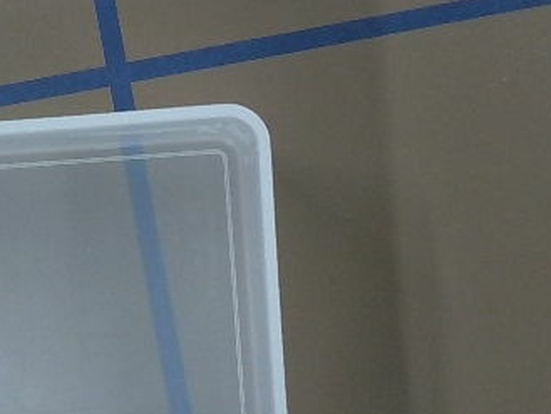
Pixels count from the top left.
[INFO] estimated 3D distance, the spot at column 437, row 384 to the spot at column 525, row 69: 158 millimeters
[INFO] estimated 3D distance, the spot at column 186, row 57 to the spot at column 178, row 299: 116 millimeters
[INFO] estimated 3D distance, the spot at column 520, row 210 to the spot at column 503, row 67: 70 millimeters
[INFO] depth to the spot at column 520, row 210: 385 millimeters
